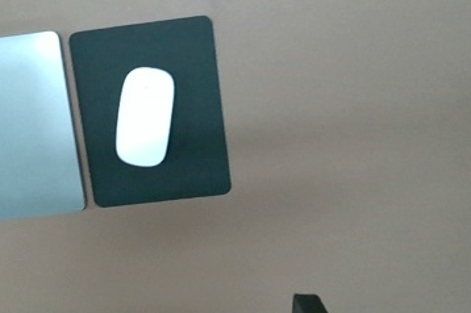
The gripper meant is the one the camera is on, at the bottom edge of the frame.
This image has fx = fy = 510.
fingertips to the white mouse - 421 mm.
